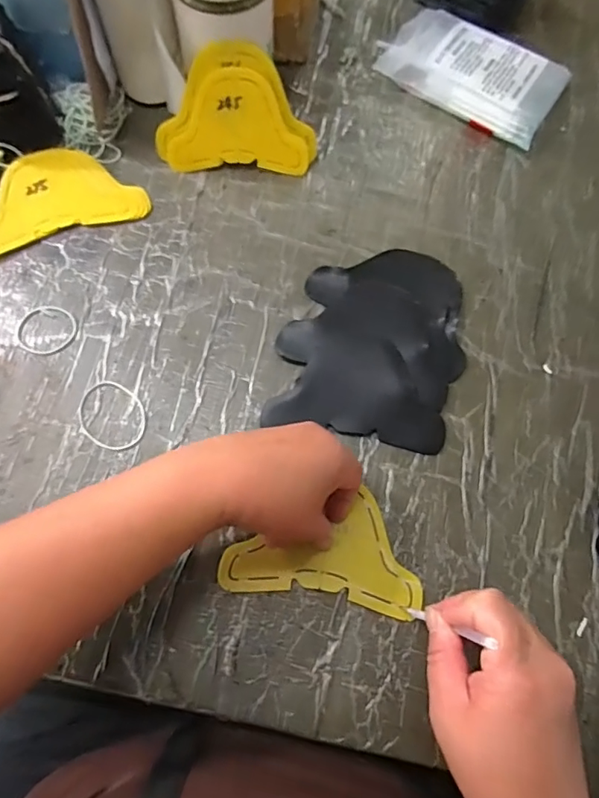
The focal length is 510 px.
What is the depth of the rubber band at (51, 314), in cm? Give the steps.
Edge pixels: (16, 331), (78, 331)
Real span ≈ 5.2 cm
Span in the image = 78 − 16 = 62 px
Distance = focal length × real span ÷ span in the image = 510 × 5.2 ÷ 62 = 42.8 cm
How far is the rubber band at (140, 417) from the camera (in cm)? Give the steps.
Edge pixels: (112, 381), (113, 452)
Real span ≈ 5.6 cm
Span in the image = √((113 − 112)² + (452 − 381)²) = 71 px
Distance = focal length × real span ÷ span in the image = 510 × 5.6 ÷ 71 = 40.2 cm
